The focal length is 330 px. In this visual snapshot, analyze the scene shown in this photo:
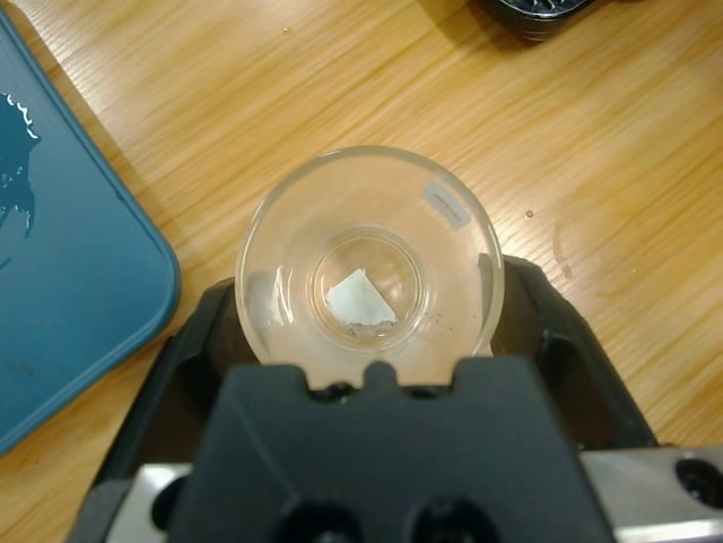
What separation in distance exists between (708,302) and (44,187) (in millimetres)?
352

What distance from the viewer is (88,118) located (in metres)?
0.167

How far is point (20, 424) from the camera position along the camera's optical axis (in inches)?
6.29

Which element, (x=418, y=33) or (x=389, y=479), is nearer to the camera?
(x=389, y=479)

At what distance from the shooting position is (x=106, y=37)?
168 millimetres

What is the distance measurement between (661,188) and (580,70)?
0.253ft

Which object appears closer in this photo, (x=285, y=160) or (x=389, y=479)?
(x=389, y=479)

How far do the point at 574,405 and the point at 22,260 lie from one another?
239 mm

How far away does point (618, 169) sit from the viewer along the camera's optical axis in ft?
0.583

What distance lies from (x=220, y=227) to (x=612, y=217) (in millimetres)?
205

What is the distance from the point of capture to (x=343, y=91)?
0.565 feet

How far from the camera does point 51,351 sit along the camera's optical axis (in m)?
0.162

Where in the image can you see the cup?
(369, 260)

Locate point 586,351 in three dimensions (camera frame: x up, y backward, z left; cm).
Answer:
(-1.3, -7.6, -4.9)

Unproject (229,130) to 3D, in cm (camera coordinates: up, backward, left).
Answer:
(8.2, -17.0, 7.1)

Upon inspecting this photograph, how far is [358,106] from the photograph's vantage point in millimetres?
173

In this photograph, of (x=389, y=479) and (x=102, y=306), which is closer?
(x=389, y=479)

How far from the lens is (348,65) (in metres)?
0.173
